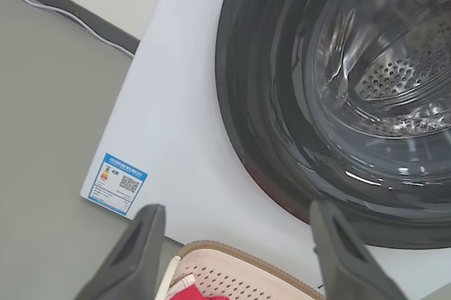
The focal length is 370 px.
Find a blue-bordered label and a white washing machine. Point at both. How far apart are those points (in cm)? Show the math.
Blue-bordered label: at (118, 182), depth ~ 54.4 cm
White washing machine: at (422, 62), depth ~ 41.4 cm
Gap across the image ~ 40.7 cm
Depth gap = 54.4 - 41.4 = 13.0 cm
Straight-line distance = sqrt(gap across the image**2 + depth gap**2) = sqrt(40.7**2 + 13.0**2) = 42.7 cm
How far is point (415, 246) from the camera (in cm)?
51.9
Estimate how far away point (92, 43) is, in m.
0.856
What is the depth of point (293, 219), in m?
0.553
